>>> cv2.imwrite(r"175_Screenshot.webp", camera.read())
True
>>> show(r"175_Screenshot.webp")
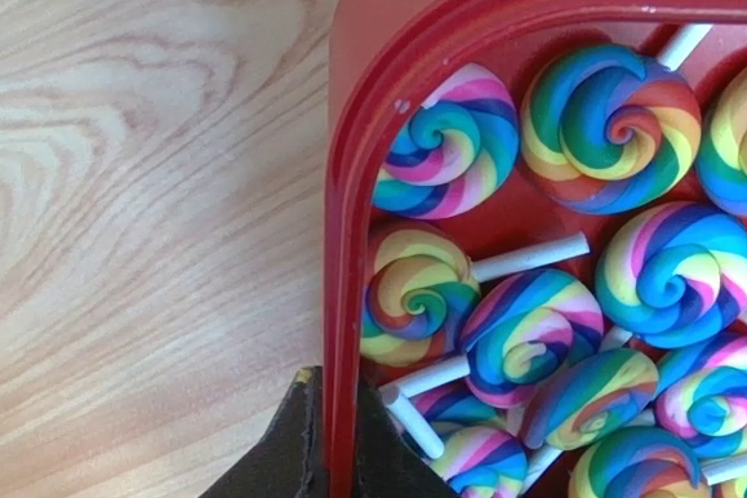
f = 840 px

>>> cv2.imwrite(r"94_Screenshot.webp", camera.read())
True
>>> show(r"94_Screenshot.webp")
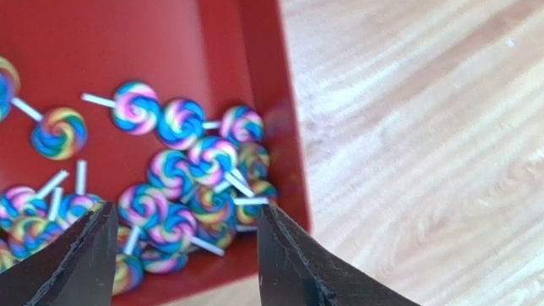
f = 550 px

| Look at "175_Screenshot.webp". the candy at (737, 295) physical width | 2.7 cm |
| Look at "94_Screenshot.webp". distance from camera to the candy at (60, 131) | 28.6 cm |
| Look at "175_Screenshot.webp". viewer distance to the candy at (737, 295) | 14.8 cm |
